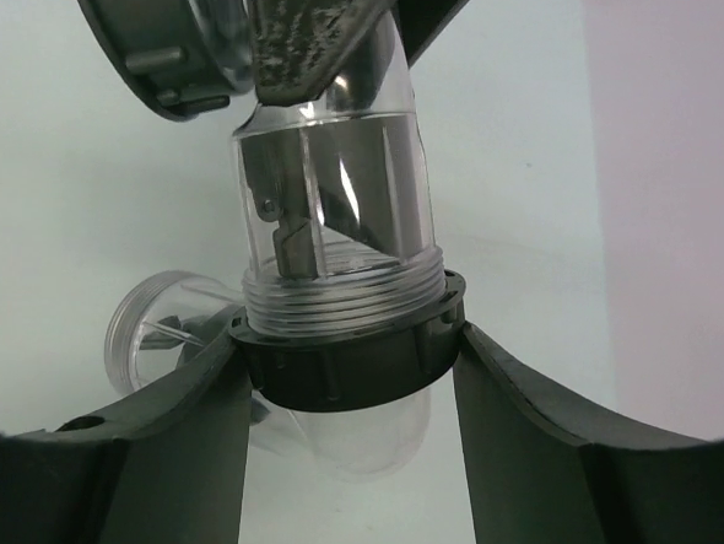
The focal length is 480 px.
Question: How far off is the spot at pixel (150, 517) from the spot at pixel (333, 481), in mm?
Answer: That's roughly 325 mm.

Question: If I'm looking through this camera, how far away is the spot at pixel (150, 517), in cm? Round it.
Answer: It's roughly 7 cm from the lens.

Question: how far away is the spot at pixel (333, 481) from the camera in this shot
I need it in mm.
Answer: I'd say 370 mm.

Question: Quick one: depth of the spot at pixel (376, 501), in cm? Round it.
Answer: Close to 39 cm.

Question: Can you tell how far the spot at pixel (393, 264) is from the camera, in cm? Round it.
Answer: Estimated at 12 cm.

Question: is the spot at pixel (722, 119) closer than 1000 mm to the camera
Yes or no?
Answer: yes

